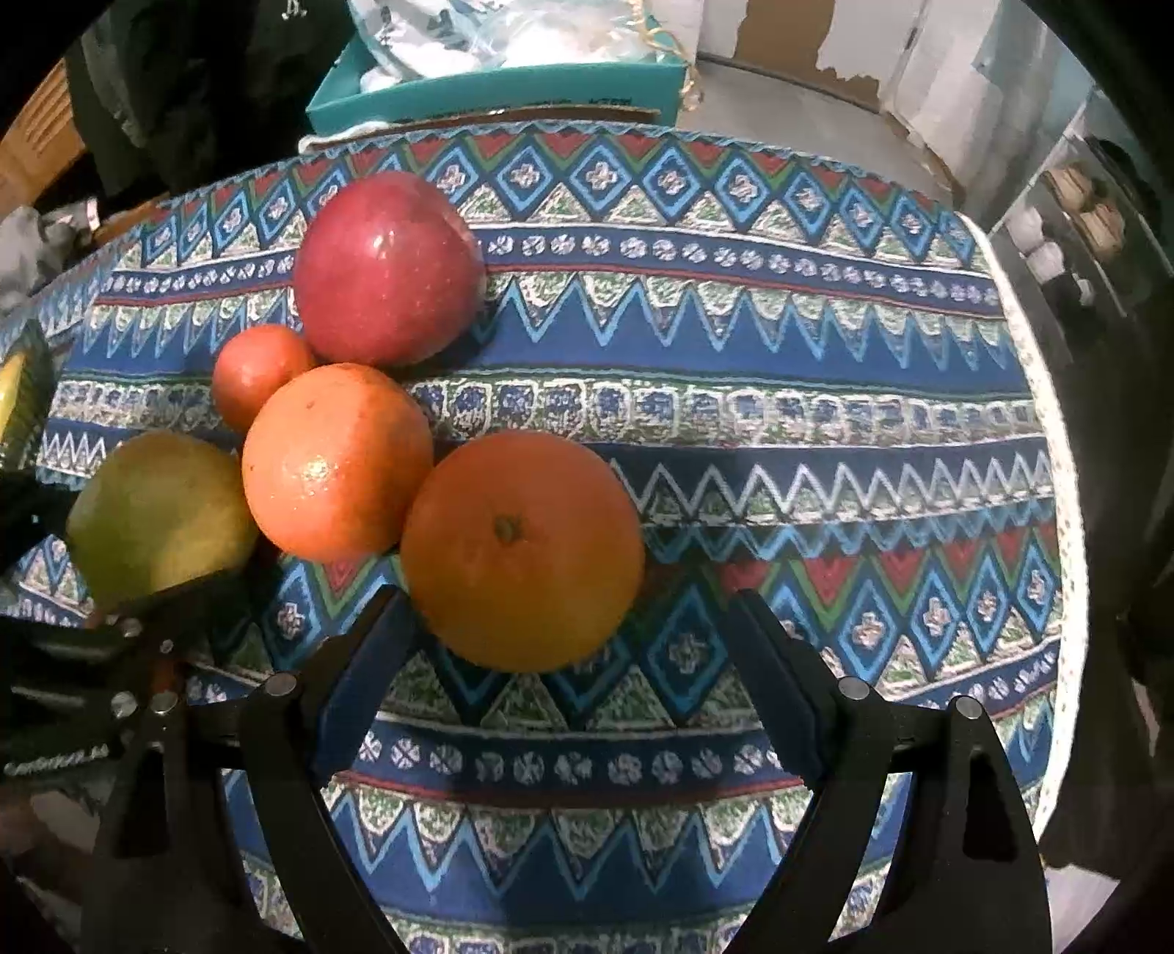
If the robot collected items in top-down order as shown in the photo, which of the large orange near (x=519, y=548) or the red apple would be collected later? the large orange
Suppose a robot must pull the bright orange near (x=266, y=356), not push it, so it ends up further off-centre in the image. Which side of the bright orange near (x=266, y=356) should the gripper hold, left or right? left
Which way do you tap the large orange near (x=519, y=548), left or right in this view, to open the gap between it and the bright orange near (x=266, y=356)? right
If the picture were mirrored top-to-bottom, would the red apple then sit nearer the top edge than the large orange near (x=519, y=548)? no
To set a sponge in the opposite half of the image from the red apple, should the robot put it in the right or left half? right
